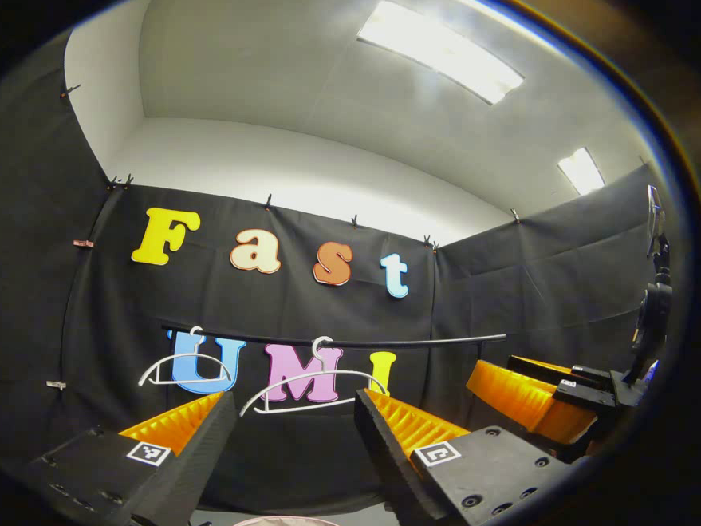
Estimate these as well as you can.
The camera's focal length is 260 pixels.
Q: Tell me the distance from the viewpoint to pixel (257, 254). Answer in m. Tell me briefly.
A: Pixel (257, 254) sits about 1.09 m away.
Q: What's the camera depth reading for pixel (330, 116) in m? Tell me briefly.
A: Close to 1.90 m.
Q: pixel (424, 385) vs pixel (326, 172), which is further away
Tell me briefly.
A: Pixel (326, 172) is the more distant one.
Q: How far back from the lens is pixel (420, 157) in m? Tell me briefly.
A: Approximately 2.28 m.
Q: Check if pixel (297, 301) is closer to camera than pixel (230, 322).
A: no
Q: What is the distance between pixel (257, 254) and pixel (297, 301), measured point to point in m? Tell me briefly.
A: My estimate is 0.30 m.
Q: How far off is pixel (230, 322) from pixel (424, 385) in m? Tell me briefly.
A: It comes to 1.08 m.
